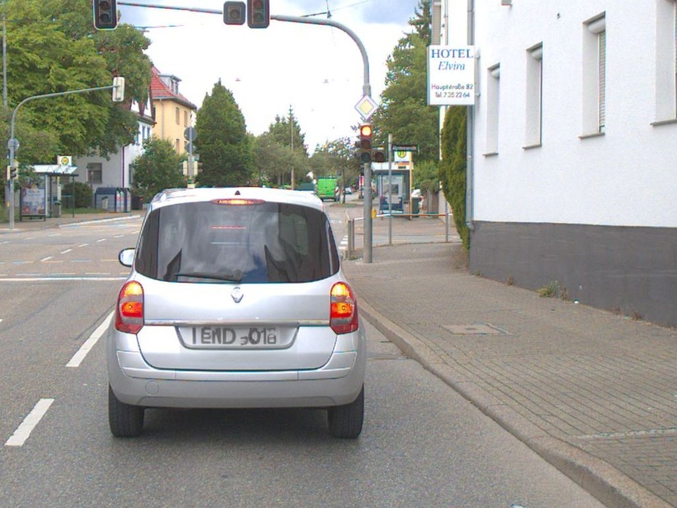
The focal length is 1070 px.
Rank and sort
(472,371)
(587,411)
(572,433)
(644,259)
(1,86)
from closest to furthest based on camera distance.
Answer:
(572,433) → (587,411) → (472,371) → (644,259) → (1,86)

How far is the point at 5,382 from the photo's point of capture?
8.68 m

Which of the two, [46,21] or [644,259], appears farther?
[46,21]

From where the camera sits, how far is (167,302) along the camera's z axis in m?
6.44

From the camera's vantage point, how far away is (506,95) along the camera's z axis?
1771 cm

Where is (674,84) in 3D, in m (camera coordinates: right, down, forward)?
(3.66, -1.77, 12.02)

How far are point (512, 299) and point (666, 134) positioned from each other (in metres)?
3.75

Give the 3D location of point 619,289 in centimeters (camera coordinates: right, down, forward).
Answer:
(335, 39, 1322)

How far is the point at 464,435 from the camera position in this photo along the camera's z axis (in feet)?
23.7

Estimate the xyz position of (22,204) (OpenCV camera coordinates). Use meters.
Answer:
(-16.37, -2.40, 54.65)

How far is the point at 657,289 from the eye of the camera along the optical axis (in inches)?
479

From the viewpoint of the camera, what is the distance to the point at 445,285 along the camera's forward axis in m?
17.3

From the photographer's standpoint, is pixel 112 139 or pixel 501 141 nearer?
pixel 501 141

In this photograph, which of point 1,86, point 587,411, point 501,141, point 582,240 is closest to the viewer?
point 587,411

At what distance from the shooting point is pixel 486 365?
968 cm

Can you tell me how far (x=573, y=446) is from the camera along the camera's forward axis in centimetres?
658

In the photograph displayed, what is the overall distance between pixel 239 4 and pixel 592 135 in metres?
11.8

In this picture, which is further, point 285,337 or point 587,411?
point 587,411

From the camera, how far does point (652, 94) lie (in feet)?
39.7

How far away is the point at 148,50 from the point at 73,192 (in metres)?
10.8

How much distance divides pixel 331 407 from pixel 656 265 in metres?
6.66

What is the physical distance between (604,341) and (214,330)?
5.63 metres

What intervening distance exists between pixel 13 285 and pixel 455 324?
9481 millimetres
